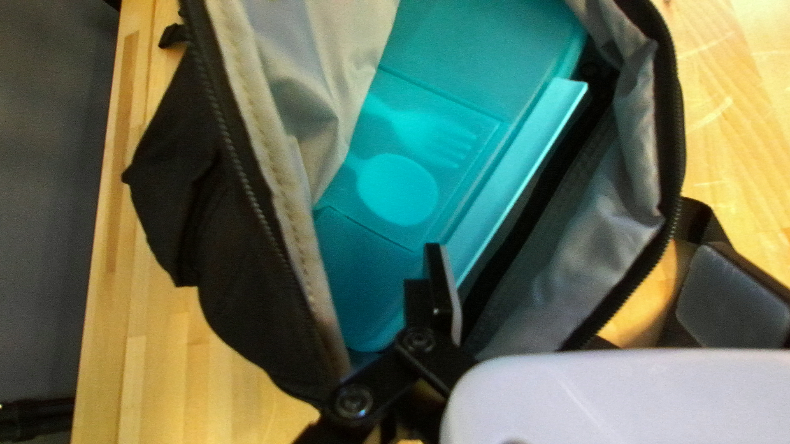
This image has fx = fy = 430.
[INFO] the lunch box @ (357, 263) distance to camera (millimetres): 230
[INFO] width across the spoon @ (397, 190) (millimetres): 35
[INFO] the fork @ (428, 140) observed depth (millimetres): 231
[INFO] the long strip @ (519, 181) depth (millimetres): 208
